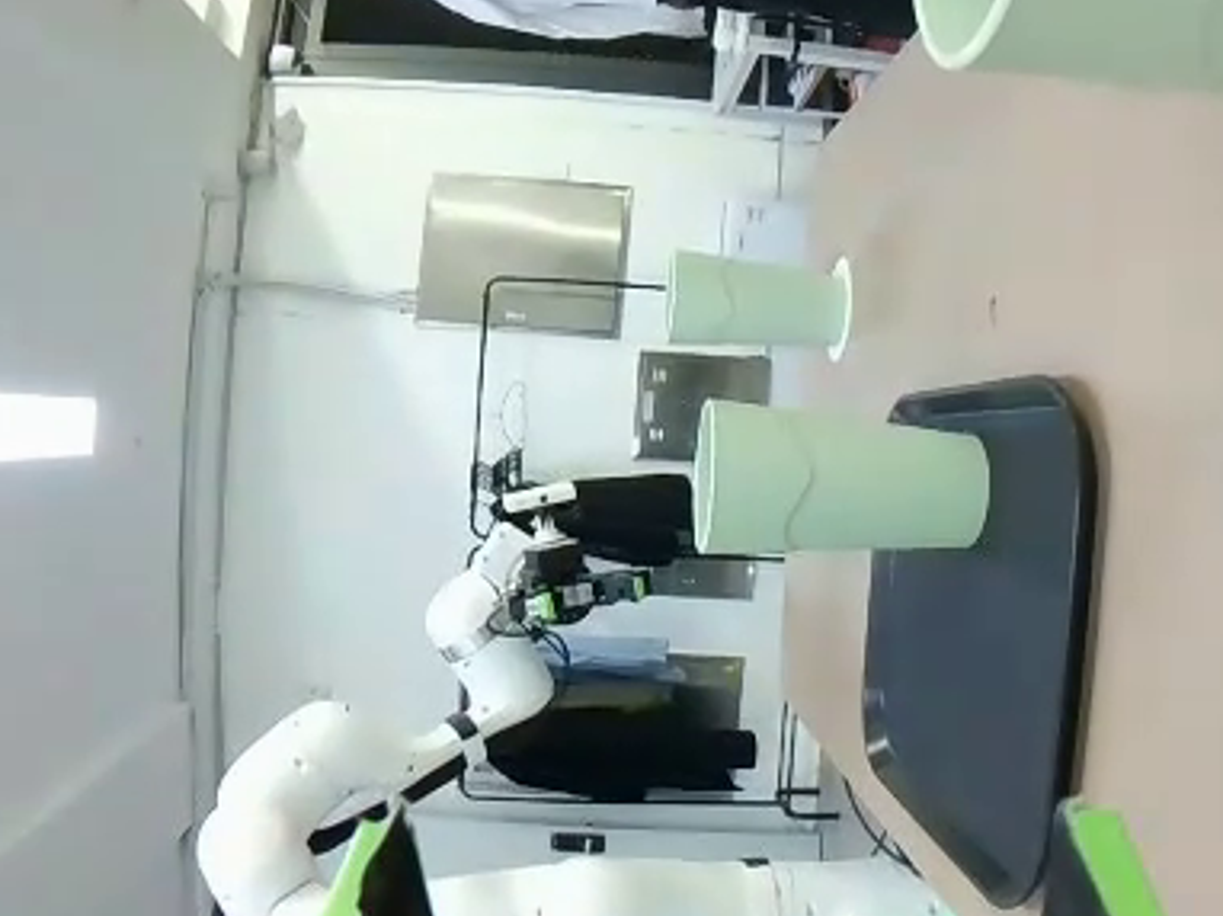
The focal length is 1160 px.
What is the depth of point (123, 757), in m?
3.427
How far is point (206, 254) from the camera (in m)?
4.107
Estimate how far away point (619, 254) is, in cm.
441.3
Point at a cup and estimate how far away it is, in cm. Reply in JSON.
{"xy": [789, 482], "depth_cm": 61.1}
